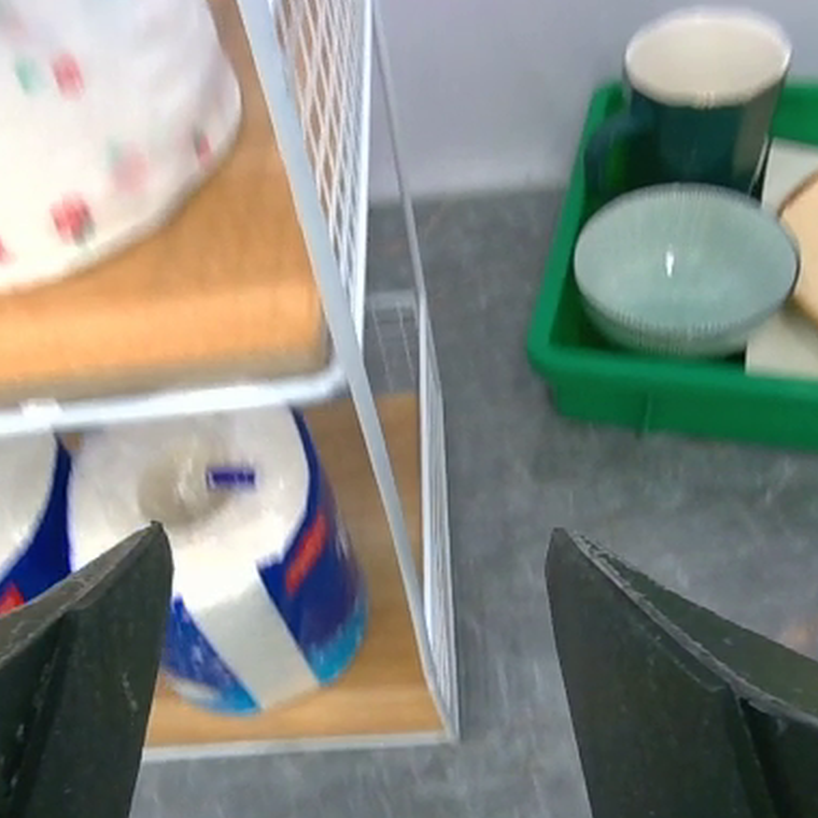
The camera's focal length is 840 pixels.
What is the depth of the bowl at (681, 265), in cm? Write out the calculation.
True size: about 10.9 cm
Opposite edges: (573, 258), (794, 281)
Size in pixels = sqrt((794 - 573)^2 + (281 - 258)^2) = 222 px
Distance = focal length * true size / size in pixels = 840 * 10.9 / 222 = 41.2 cm
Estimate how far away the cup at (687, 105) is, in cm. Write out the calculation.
True size: about 10.2 cm
Opposite edges: (670, 182), (710, 8)
Size in pixels = sqrt((710 - 670)^2 + (182 - 8)^2) = 179 px
Distance = focal length * true size / size in pixels = 840 * 10.2 / 179 = 47.9 cm
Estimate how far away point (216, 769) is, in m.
0.38
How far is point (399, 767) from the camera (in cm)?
36.9
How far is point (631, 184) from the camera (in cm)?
48.1
